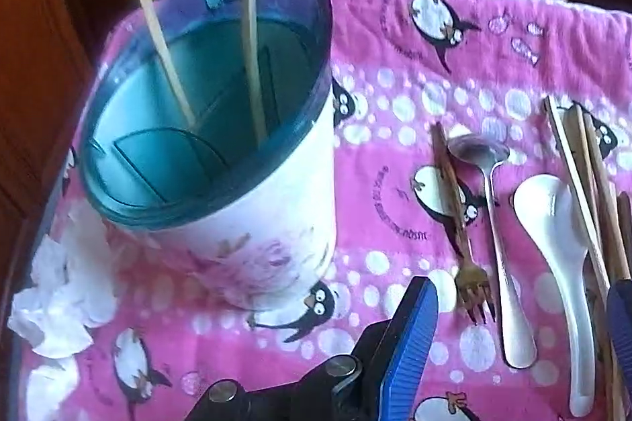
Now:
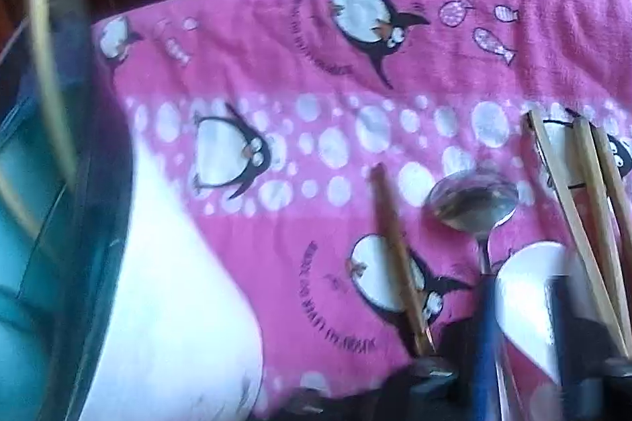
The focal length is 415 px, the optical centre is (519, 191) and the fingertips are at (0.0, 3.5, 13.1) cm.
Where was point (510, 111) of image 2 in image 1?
[532, 97]
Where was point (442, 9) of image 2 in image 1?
[490, 21]
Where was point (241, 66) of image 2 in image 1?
[337, 42]
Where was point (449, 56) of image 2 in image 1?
[493, 54]
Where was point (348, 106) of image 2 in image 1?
[417, 81]
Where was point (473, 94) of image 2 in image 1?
[507, 82]
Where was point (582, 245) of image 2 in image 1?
[579, 190]
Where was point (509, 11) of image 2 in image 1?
[537, 28]
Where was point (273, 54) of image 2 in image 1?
[363, 37]
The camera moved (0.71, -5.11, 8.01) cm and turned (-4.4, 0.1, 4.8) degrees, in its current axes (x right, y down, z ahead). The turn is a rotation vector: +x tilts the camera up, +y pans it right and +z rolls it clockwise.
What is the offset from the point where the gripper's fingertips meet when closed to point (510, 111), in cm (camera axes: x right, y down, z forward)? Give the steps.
Same point in image 1: (532, 97)
Lens distortion: small
With the camera's turn undone = (532, 97) rotated by (4.4, -0.1, -4.8) degrees = (522, 62)
Parallax in y = 62 - 111 = -49 px
Pixels from centre = 62 - 191 = -129 px
Depth = (focal length × move down - pixels from centre × move ahead) / parallax = (415 × (-5.11) - (-129) × 8.01) / (-49) = (-2120.65 - (-1033.29)) / (-49) = -1087.36 / (-49) = 22.2 cm
Right of the camera = (x - centre x) × depth / focal length = (510 - 519) × 22.2 / 415 = -0.5 cm
Down from the camera = (y - centre y) × depth / focal length = (111 - 191) × 22.2 / 415 = -4.3 cm
From the fingertips = (right, down, depth) - fingertips = (-0.5, -4.3, 22.2) - (0.0, 3.5, 13.1) = (-0.5, -7.8, 9.1) cm
Between the fingers? no
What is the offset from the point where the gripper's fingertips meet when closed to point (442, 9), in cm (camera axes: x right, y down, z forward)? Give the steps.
Same point in image 1: (490, 21)
Lens distortion: too large to triangulate
Depth ≈ 20.2 cm
Right of the camera ≈ -4.1 cm
Down from the camera ≈ -9.6 cm
From the fingertips = (right, down, depth) - fingertips = (-4.1, -9.6, 20.2) - (0.0, 3.5, 13.1) = (-4.1, -13.1, 7.1) cm
Between the fingers? no
